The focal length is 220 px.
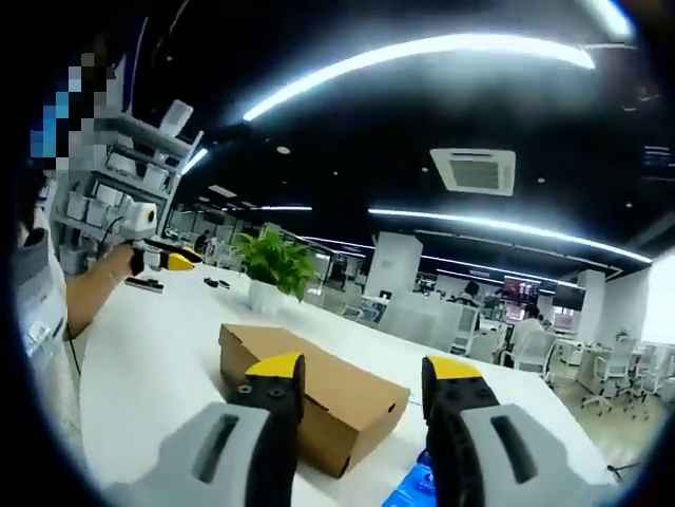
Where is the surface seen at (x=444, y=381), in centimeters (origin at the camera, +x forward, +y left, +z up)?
(7.5, -3.6, -5.1)

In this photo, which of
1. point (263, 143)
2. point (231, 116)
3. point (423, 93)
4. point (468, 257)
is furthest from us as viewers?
point (468, 257)

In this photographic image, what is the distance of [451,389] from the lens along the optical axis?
0.07 meters

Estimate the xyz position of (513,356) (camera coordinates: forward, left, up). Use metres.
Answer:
(1.833, -1.753, -1.108)

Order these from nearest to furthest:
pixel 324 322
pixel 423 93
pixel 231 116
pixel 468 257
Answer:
pixel 324 322, pixel 423 93, pixel 231 116, pixel 468 257

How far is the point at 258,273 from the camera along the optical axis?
79.4cm

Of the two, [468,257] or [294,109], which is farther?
[468,257]

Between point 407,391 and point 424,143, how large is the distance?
2547mm

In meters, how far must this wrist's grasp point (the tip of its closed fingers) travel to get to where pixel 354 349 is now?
0.65

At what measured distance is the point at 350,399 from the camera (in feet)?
0.72

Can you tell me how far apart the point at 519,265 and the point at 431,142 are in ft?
13.95

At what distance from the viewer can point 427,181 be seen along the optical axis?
296.8cm

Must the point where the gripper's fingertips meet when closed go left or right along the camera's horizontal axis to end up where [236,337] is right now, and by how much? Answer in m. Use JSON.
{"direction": "left", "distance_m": 0.198}

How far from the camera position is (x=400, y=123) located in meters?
2.01

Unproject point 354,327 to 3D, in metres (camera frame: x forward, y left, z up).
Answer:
(1.068, 0.007, -0.352)

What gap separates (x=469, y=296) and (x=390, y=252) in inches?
129.32

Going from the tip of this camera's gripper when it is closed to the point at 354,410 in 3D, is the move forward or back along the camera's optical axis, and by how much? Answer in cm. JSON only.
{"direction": "forward", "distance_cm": 7.2}

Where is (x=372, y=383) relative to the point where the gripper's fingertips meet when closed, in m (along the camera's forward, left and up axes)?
(0.154, -0.012, -0.127)

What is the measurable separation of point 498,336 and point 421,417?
2.76 meters

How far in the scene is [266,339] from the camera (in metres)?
0.34

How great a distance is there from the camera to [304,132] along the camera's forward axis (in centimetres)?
257.0

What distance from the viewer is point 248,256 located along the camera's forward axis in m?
0.79

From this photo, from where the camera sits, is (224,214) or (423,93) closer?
(423,93)

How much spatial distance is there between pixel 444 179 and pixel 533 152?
4.055ft

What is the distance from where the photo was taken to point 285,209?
5.75 metres

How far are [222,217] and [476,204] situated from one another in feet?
20.59

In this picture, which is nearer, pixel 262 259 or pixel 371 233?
pixel 262 259
